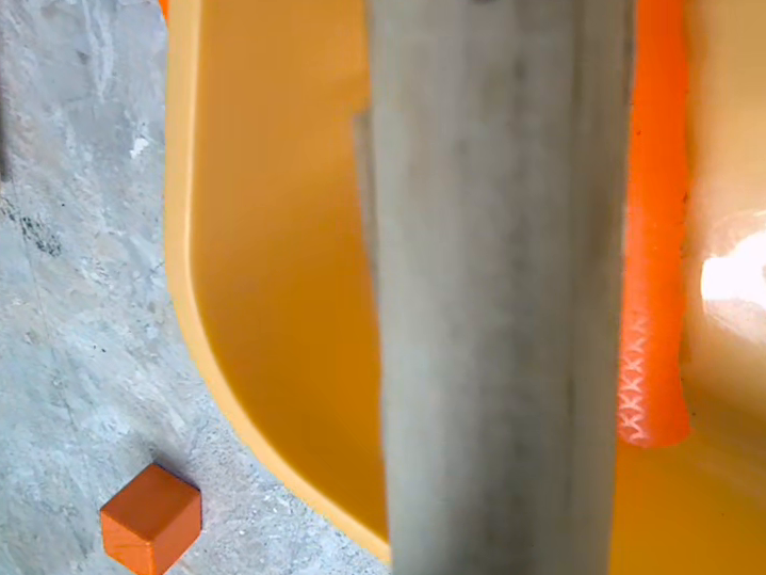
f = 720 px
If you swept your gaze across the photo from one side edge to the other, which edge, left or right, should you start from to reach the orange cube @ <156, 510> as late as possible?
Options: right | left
right
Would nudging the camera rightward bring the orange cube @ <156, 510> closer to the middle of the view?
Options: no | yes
no
